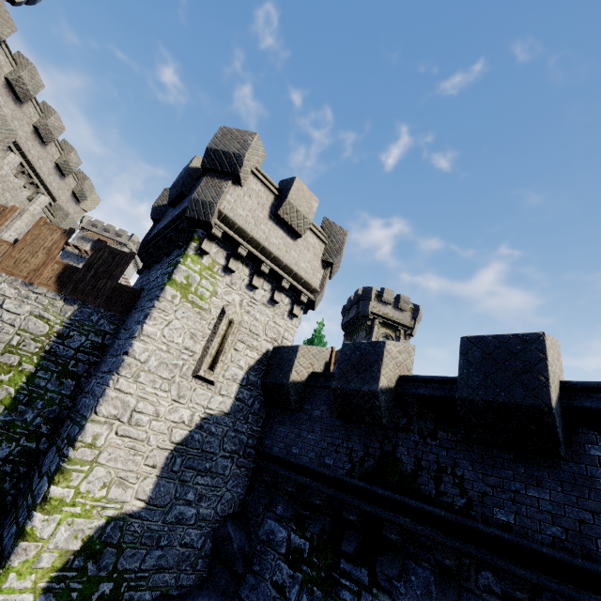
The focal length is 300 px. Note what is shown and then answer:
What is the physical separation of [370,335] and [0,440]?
3076 centimetres

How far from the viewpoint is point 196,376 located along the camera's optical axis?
8.38m

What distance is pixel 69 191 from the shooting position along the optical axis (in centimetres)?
2455

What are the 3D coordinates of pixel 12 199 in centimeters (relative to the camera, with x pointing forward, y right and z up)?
(1582, -1515, 531)

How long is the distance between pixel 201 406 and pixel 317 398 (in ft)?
10.8

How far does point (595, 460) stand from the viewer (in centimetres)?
443

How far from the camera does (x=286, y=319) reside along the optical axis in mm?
11086

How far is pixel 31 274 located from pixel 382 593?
485 inches

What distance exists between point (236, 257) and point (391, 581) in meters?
8.74

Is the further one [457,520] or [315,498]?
[315,498]

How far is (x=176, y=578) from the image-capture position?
7.39 meters

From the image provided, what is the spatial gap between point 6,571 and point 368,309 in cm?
3213

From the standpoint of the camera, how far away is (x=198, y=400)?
8.40 meters

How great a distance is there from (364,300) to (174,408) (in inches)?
1167

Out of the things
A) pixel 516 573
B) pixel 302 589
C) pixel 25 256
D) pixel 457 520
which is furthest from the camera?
pixel 25 256

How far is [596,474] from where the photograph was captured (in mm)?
4352

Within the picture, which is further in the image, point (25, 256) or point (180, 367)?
point (25, 256)

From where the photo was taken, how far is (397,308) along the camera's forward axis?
3584 cm

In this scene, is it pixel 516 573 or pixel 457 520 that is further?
pixel 457 520

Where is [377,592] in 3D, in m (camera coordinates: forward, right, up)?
(5.82, 1.48, -5.65)

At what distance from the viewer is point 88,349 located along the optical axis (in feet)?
29.5

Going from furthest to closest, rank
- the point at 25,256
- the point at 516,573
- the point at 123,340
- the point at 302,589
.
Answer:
the point at 25,256 > the point at 123,340 > the point at 302,589 > the point at 516,573

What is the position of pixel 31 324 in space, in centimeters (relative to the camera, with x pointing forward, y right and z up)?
(886, -793, -71)
